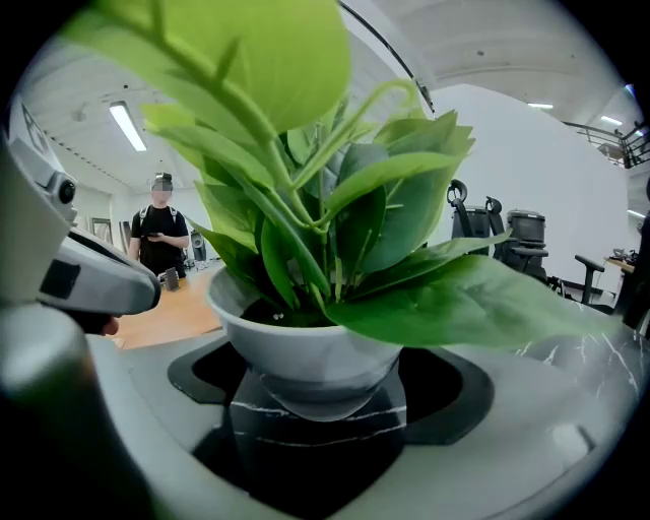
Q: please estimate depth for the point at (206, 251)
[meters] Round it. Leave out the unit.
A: 4.28
